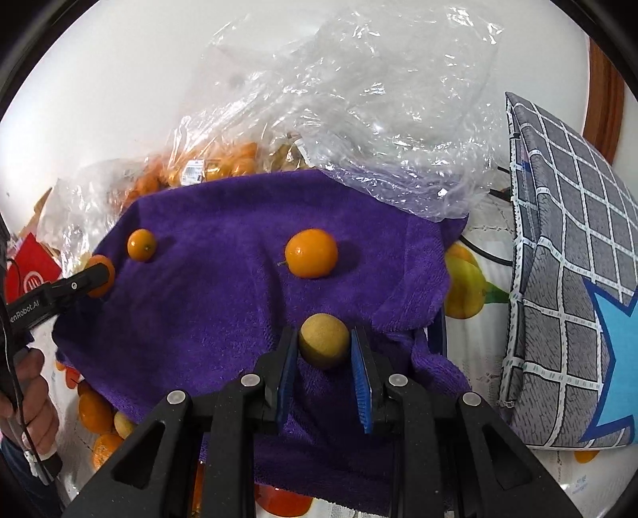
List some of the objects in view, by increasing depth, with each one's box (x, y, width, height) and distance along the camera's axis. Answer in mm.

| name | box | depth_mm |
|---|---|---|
| orange fruit | [285, 229, 53, 50] | 147 |
| clear plastic bag | [168, 1, 336, 219] | 167 |
| purple towel | [53, 171, 416, 343] | 172 |
| orange fruit | [127, 229, 30, 33] | 194 |
| orange fruit | [231, 158, 25, 19] | 260 |
| orange fruit | [232, 142, 26, 17] | 266 |
| orange fruit | [134, 173, 26, 23] | 309 |

